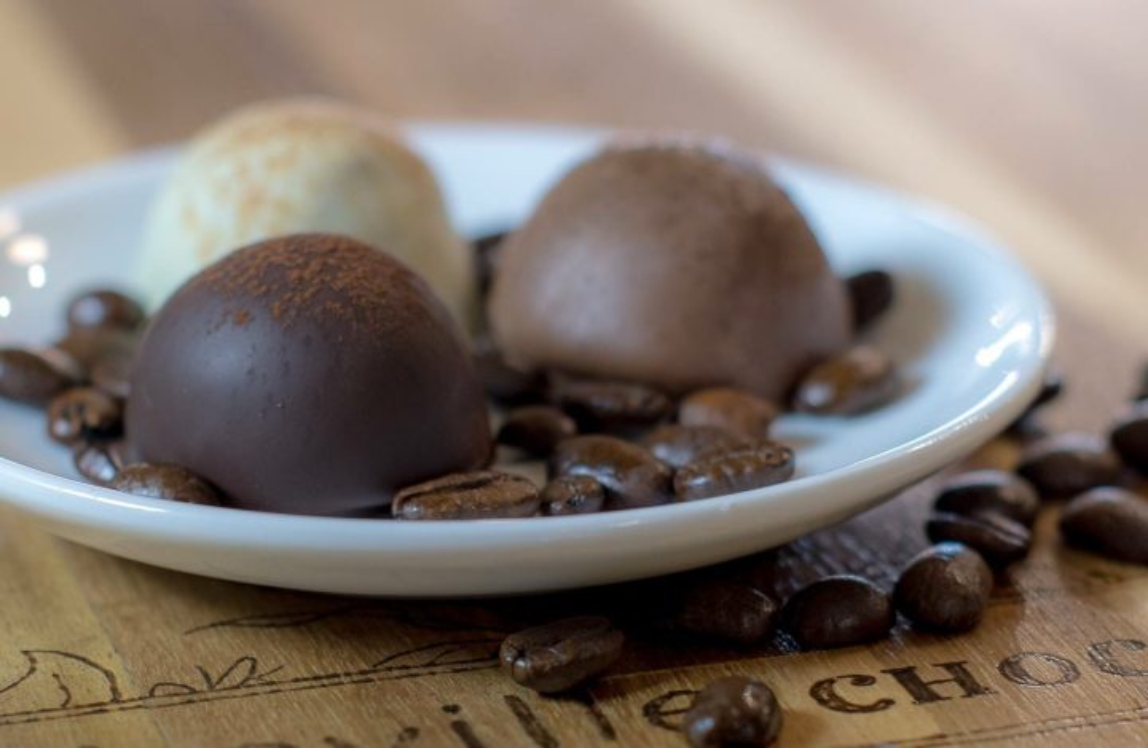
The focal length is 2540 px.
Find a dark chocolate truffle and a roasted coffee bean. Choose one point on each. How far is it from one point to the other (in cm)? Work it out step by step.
Dark chocolate truffle: at (308, 378), depth ≈ 20.0 cm
Roasted coffee bean: at (467, 498), depth ≈ 19.4 cm
Gap across the image ≈ 1.6 cm
Depth gap = 20.0 - 19.4 = 0.6 cm
Straight-line distance = √(gap across the image² + depth gap²) = √(1.6² + 0.6²) = 1.7 cm
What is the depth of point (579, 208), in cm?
23.5
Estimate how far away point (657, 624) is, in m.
0.20
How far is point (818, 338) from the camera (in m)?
0.23
